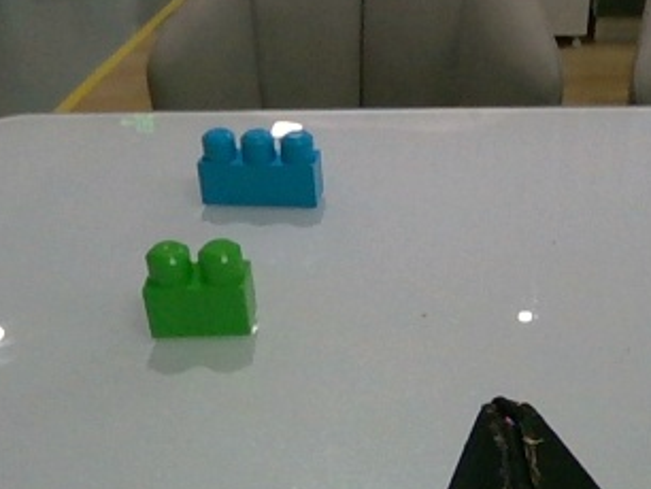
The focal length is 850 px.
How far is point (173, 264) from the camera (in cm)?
51.3
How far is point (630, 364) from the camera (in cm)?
52.1
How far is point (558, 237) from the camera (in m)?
0.66
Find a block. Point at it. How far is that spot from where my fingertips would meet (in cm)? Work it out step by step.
Where the fingertips would meet: pixel (482, 401), depth ≈ 10.2 cm
Block: pixel (264, 173), depth ≈ 67.4 cm
Ahead = object depth − fingertip depth = 67.4 − 10.2 = 57.2 cm
Right of the fingertips ≈ -12.2 cm
Down from the fingertips ≈ -6.1 cm
Straight-line distance = √(ahead² + right² + down²) = √(57.2² + (-12.2)² + (-6.1)²) = 58.8 cm
